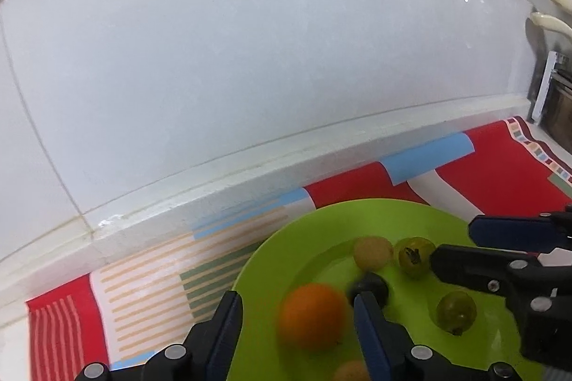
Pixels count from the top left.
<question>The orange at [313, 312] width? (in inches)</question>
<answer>1.5 inches</answer>
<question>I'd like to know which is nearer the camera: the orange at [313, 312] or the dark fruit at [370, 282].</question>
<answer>the orange</answer>
